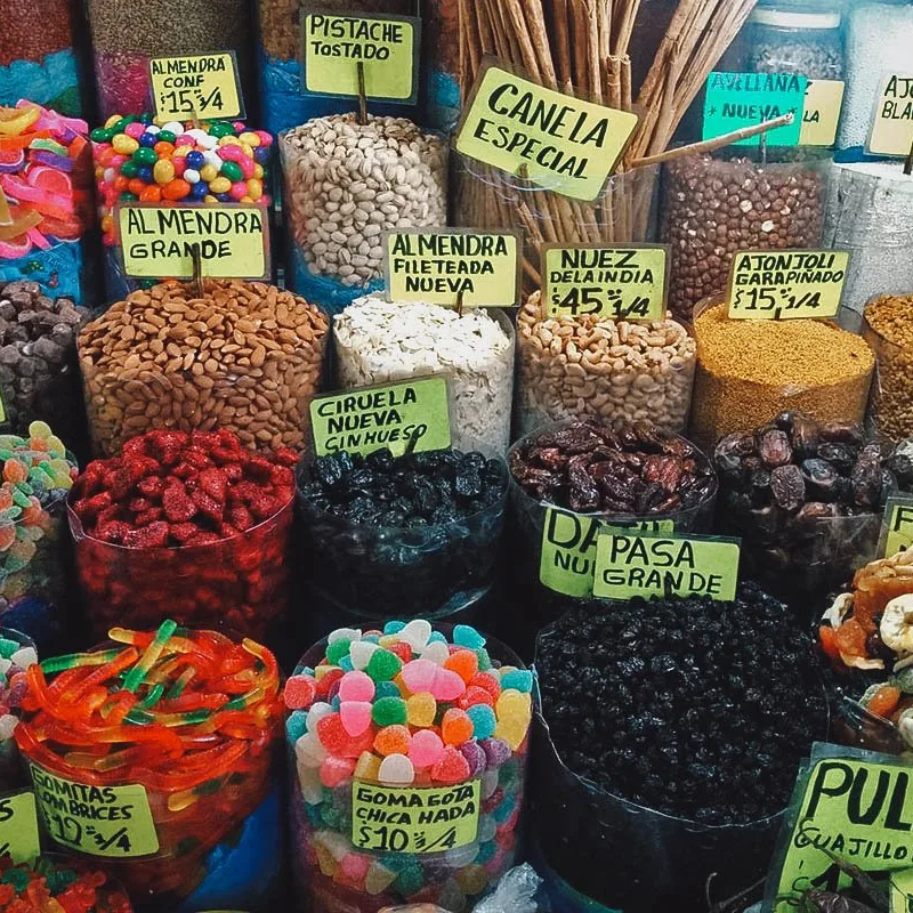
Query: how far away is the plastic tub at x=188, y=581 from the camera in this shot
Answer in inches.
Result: 53.8 in, roughly.
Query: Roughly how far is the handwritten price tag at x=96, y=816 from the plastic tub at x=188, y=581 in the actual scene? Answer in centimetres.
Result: They're about 21.0 cm apart.
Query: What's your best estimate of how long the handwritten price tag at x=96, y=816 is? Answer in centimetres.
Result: It's 9.1 cm long.
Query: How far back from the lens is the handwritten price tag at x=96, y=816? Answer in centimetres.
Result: The handwritten price tag at x=96, y=816 sits about 122.8 cm away.
